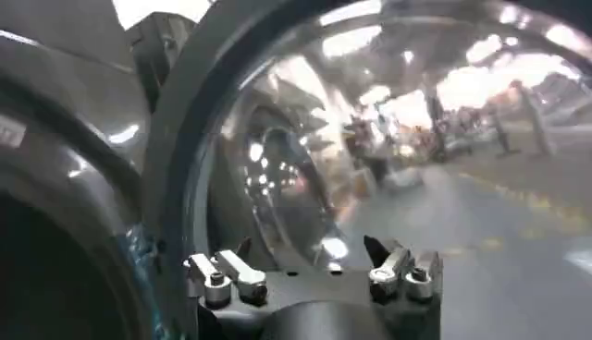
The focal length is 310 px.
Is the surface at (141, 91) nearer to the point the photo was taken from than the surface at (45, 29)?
nope
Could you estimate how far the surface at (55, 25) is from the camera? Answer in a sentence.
In camera coordinates, the surface at (55, 25) has a depth of 36.5 centimetres.
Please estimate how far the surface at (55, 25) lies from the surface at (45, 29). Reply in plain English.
Straight-line distance, the surface at (55, 25) to the surface at (45, 29): 1.4 centimetres.
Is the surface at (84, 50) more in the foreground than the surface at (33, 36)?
nope
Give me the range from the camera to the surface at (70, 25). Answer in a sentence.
Along the camera's viewing axis, the surface at (70, 25) is 38.3 centimetres out.
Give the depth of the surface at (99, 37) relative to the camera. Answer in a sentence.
Relative to the camera, the surface at (99, 37) sits at a depth of 41.9 centimetres.
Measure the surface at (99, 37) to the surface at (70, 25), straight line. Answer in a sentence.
In the real scene, the surface at (99, 37) and the surface at (70, 25) are separated by 3.8 centimetres, point to point.
